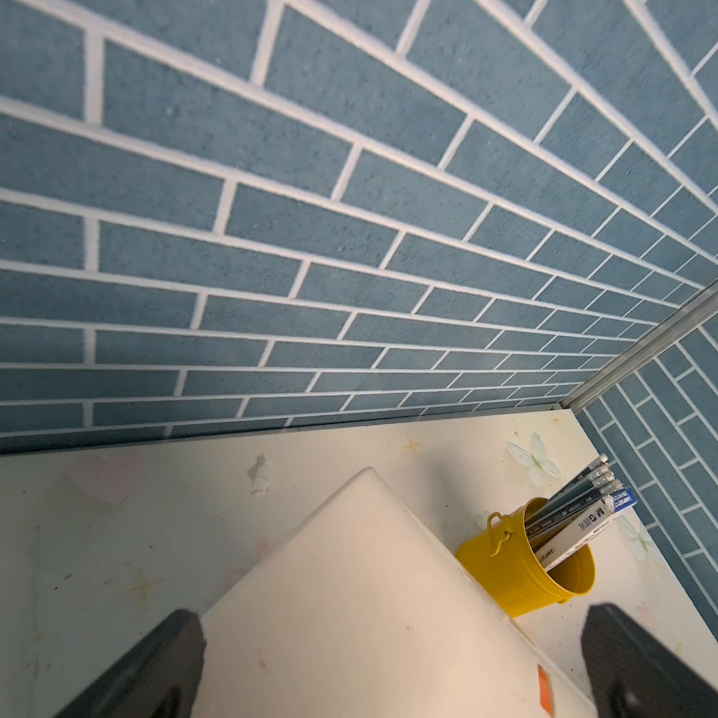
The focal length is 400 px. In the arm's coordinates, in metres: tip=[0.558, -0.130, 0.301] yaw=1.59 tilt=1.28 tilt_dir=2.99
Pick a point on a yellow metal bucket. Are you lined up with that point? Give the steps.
Yellow metal bucket: at (496, 554)
Where the gripper would land if lowered vertically: below the image
Error right in the image ≈ 0.247 m
Error up in the image ≈ 0.138 m
Image right, in the arm's axes = (cos(yaw), sin(yaw)) = (cos(1.59), sin(1.59)) = (-0.019, 1.000)
Image up, in the arm's axes = (-sin(yaw), cos(yaw)) = (-1.000, -0.019)
Move = error right × image right + error up × image up = 0.247 × (-0.019, 1.000) + 0.138 × (-1.000, -0.019) = (-0.143, 0.244) m
Target = tip + move = (0.558, -0.130) + (-0.143, 0.244) = (0.415, 0.114) m
Distance to move = √((-0.143)² + 0.244²) = 0.283 m
Lined up (within 0.02 m)? 0.283 ≥ 0.02, so no
